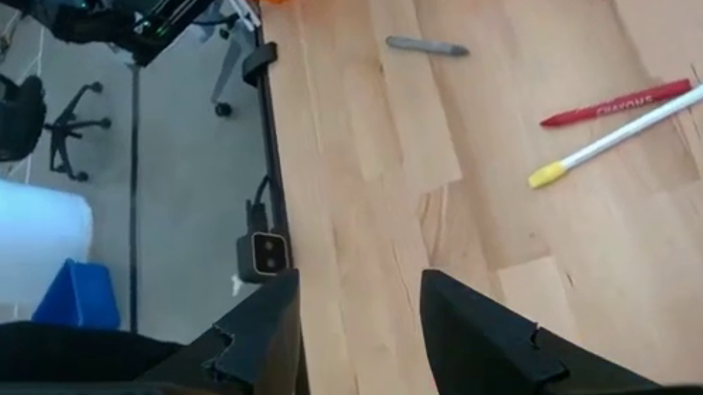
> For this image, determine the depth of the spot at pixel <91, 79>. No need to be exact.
312 cm
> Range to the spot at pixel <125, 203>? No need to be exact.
246 cm
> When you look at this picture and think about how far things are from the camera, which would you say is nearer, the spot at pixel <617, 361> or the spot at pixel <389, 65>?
the spot at pixel <617, 361>
